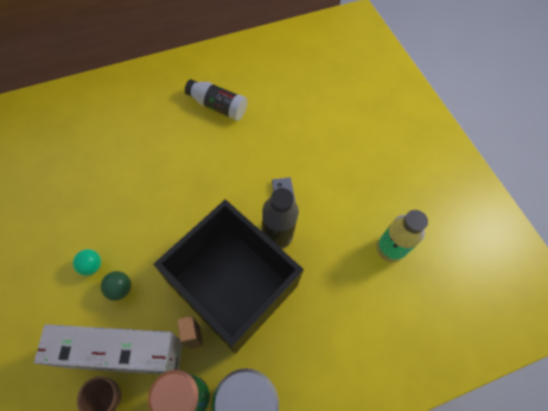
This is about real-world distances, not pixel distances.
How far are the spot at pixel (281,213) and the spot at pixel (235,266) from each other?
roughly 5.2 inches
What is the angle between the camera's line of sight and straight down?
roughly 25°
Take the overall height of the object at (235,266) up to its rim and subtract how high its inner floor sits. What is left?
roughly 3.4 inches
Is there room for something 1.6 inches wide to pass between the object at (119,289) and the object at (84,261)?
no
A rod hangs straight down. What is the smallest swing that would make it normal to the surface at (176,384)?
roughly 0°
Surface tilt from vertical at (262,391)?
roughly 90°
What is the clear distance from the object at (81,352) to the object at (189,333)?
roughly 0.3 inches
